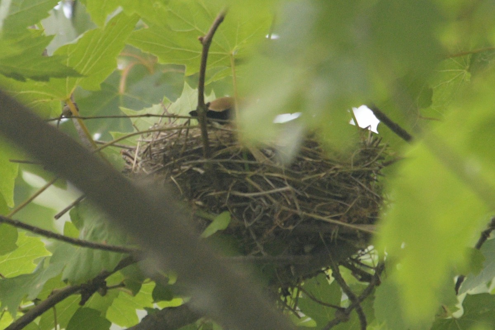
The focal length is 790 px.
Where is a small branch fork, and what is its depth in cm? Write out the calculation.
Pixel: (201, 82)
Endpoints: (203, 156), (222, 10)
Size in pixels = √((222 - 203)² + (156 - 10)²) = 147 px
Real size ≈ 7.3 cm
Distance from the camera = focal length · real size / size in pixels = 790 · 7.3 / 147 = 39.2 cm
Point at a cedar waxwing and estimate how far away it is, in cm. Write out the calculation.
Pixel: (219, 109)
Endpoints: (189, 114), (234, 106)
Size in pixels = √((234 - 189)² + (114 - 106)²) = 46 px
Real size ≈ 3.1 cm
Distance from the camera = focal length · real size / size in pixels = 790 · 3.1 / 46 = 53.2 cm
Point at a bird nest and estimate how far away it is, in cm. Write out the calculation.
Pixel: (273, 195)
Endpoints: (126, 154), (372, 227)
Size in pixels = √((372 - 126)² + (227 - 154)²) = 257 px
Real size ≈ 14.4 cm
Distance from the camera = focal length · real size / size in pixels = 790 · 14.4 / 257 = 44.3 cm
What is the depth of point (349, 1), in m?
0.23
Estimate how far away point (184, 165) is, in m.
0.45
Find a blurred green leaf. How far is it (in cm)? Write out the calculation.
Pixel: (95, 53)
Endpoints: (62, 91), (134, 15)
Size in pixels = √((134 - 62)² + (91 - 15)²) = 105 px
Real size ≈ 5.7 cm
Distance from the camera = focal length · real size / size in pixels = 790 · 5.7 / 105 = 42.9 cm
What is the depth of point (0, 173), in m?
0.46
